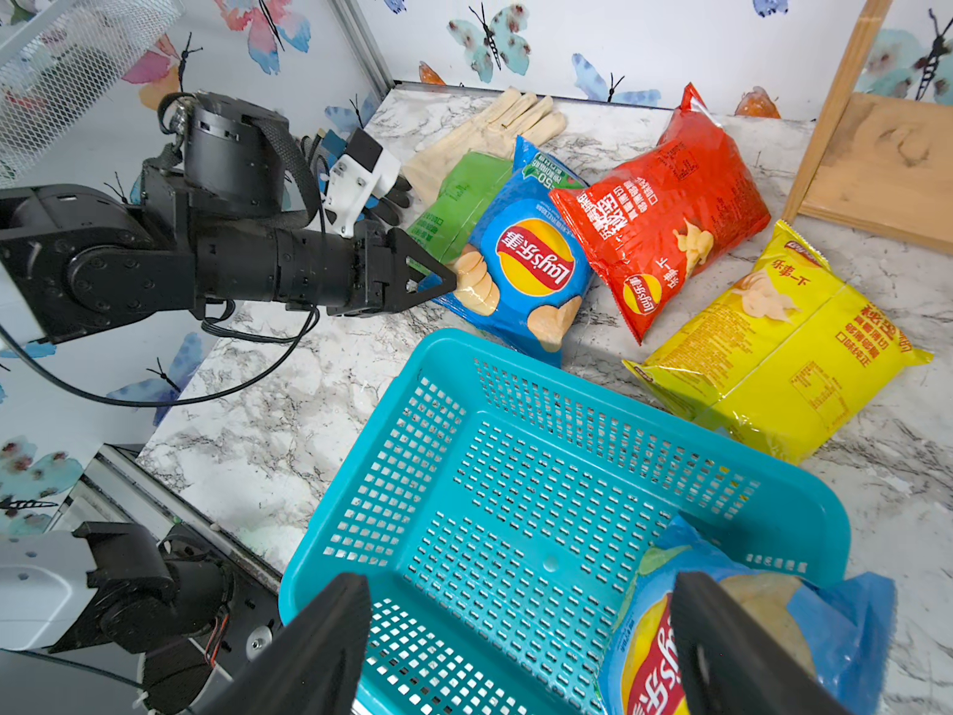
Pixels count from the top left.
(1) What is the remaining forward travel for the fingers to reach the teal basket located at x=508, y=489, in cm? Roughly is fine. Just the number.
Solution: 26
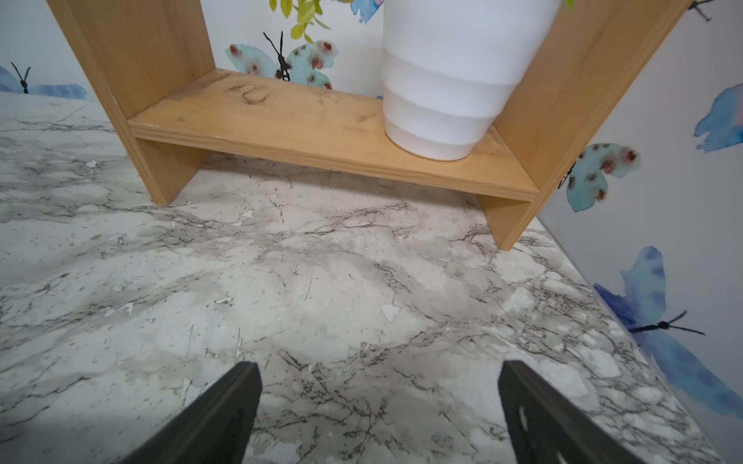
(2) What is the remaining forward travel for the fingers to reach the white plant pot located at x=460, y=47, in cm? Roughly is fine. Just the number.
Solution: 15
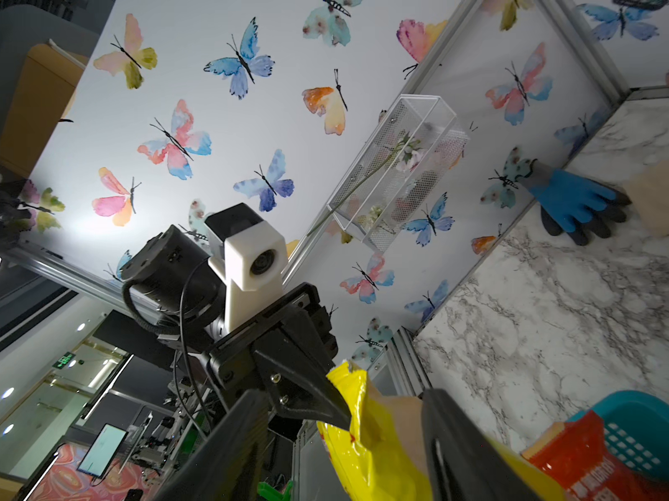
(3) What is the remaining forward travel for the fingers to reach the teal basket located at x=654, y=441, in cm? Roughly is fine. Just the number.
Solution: 13
